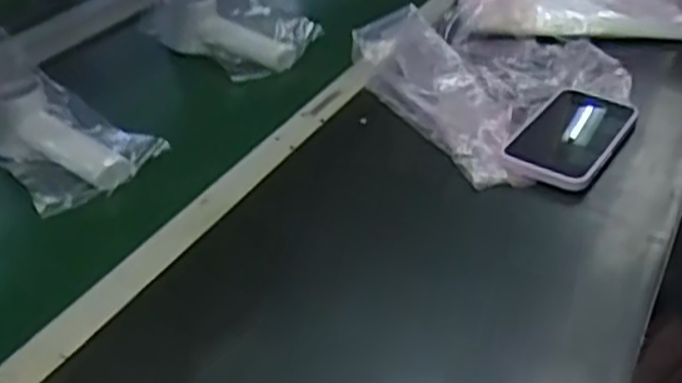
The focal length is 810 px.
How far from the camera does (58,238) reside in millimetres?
650

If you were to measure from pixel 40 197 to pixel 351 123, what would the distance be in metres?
0.269

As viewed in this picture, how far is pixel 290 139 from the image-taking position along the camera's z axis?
0.714 meters

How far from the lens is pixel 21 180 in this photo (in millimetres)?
665

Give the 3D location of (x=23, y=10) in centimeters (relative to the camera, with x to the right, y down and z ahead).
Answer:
(-47.7, -27.2, 122.4)

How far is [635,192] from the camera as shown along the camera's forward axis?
0.635 meters

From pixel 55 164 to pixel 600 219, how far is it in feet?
1.433

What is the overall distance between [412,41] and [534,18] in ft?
0.677

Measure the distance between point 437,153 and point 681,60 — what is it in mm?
360

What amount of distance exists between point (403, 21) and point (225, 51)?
196 mm

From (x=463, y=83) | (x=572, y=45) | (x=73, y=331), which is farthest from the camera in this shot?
(x=572, y=45)

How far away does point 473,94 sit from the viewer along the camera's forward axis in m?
0.736

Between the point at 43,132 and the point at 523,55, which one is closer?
the point at 43,132

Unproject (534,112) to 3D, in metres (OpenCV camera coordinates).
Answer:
(0.171, -0.070, 0.715)

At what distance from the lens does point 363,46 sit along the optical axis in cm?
82.5

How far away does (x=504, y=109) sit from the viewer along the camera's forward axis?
0.724m

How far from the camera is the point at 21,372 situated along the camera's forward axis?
0.485 m

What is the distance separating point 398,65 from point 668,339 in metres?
0.666

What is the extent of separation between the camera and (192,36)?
0.893m

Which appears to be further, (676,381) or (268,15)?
(676,381)

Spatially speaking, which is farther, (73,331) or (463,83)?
(463,83)

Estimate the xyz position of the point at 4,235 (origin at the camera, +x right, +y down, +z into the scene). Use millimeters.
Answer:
(-260, 34, 628)

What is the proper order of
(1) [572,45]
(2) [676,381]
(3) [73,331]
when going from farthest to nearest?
(2) [676,381] > (1) [572,45] > (3) [73,331]
